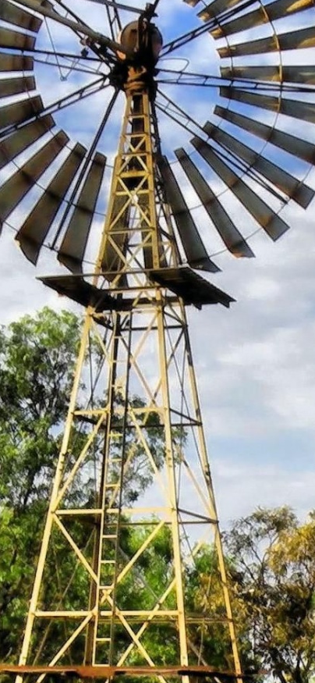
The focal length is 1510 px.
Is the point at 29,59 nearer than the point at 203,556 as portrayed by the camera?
Yes

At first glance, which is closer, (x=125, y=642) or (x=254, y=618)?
(x=254, y=618)

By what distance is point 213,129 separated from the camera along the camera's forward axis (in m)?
26.7

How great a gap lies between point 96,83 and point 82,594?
544 inches

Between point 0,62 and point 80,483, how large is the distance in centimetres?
1542

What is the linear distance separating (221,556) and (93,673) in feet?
9.96

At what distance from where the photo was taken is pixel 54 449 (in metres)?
37.6

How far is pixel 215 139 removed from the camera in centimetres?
2678

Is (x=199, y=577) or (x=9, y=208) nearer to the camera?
(x=9, y=208)

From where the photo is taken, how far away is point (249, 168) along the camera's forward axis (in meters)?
26.8

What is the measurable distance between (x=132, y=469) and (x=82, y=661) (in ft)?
18.1

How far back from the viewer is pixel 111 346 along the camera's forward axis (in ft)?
85.3

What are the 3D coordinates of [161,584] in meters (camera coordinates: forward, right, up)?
(41.14, 0.09, -6.58)

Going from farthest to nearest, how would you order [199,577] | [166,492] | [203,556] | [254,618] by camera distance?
1. [203,556]
2. [199,577]
3. [254,618]
4. [166,492]

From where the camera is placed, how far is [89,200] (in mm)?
26845

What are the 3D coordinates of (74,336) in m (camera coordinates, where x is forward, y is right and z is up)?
(39.23, -2.16, 0.12)

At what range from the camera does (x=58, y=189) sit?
26.5m

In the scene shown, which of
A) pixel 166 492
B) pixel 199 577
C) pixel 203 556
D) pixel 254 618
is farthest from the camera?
pixel 203 556

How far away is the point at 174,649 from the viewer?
35.4 m

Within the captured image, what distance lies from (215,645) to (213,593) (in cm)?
405

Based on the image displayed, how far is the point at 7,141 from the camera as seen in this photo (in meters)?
25.5

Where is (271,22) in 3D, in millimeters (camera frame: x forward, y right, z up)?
(25266, 1920, 5361)

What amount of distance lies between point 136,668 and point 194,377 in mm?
5200
